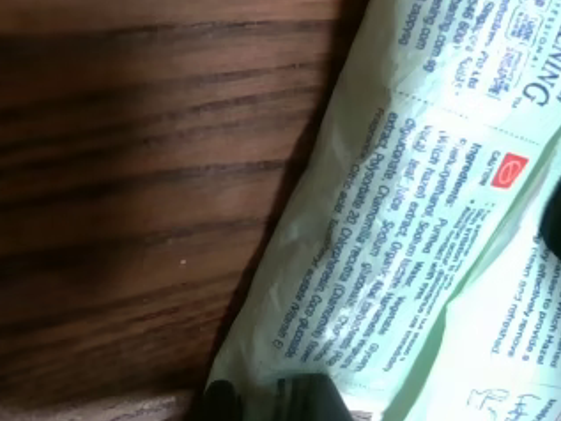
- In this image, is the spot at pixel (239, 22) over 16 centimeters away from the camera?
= No
